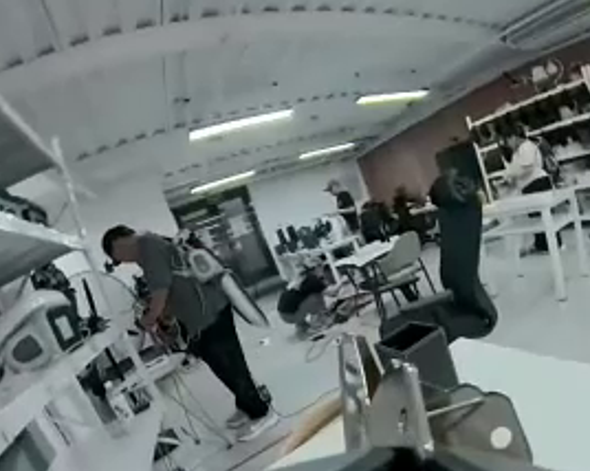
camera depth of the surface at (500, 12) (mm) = 2958
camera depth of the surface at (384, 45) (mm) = 3448
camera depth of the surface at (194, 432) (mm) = 2277
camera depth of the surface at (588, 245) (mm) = 2535
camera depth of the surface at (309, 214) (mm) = 5138
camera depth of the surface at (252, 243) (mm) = 5038
